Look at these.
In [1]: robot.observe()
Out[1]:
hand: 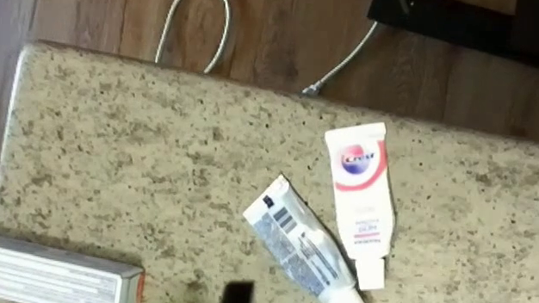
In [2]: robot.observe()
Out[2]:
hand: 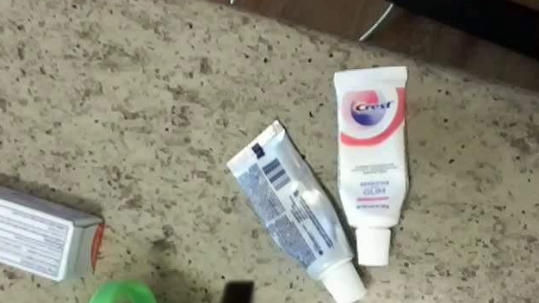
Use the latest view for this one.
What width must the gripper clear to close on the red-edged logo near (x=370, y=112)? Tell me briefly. Approximately 3.1 centimetres.
